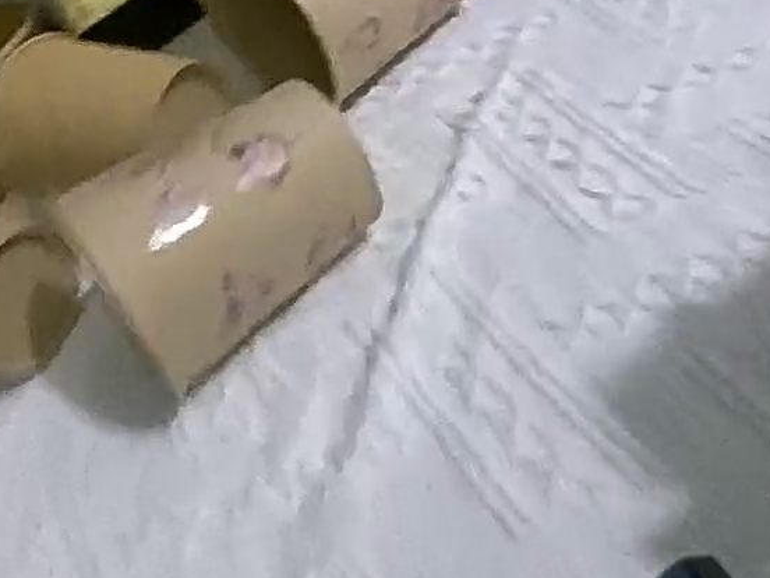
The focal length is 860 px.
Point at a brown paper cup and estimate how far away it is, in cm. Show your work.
Location: (207, 238)
Edges: (180, 143), (289, 300)
Size in the image = √((289 − 180)² + (300 − 143)²) = 191 px
Physical size ≈ 5.6 cm
Distance from the camera = focal length × physical size ÷ size in the image = 860 × 5.6 ÷ 191 = 25.2 cm
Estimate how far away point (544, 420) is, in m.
0.213
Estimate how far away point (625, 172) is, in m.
0.250
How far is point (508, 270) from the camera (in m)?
0.247
